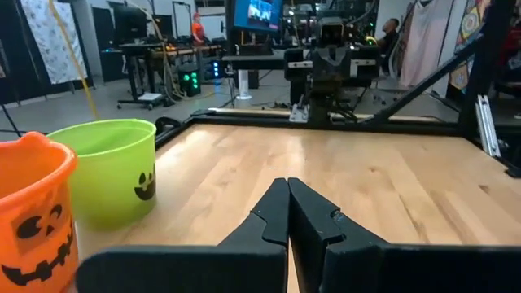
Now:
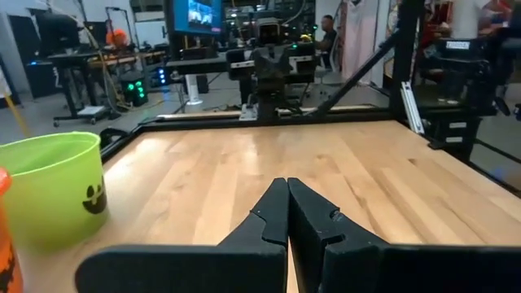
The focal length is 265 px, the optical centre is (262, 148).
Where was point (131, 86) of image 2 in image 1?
[187, 77]
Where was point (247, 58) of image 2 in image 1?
[304, 58]
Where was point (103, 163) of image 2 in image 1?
[156, 152]
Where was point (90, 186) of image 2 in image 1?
[143, 173]
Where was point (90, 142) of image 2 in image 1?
[147, 130]
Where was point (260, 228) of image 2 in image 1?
on the gripper
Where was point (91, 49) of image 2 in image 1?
[156, 40]
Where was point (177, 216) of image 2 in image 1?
[220, 214]
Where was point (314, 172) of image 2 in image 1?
[366, 186]
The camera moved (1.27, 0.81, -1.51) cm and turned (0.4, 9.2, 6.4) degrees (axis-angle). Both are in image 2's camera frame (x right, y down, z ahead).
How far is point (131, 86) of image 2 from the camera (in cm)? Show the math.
Match in image 1: (187, 77)
Lens distortion: small
Without the rotation = (187, 77) rotated by (-0.4, -9.2, -6.4) degrees = (131, 86)
Parallax in x = 131 - 131 = 0 px, too small to triangulate
Depth by eye ≈ 487.1 cm
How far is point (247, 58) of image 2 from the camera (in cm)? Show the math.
Match in image 1: (304, 58)
Lens distortion: small
Without the rotation = (304, 58) rotated by (-0.4, -9.2, -6.4) degrees = (251, 59)
Parallax in x = 251 - 247 = 4 px, too small to triangulate
Depth by eye ≈ 56.6 cm
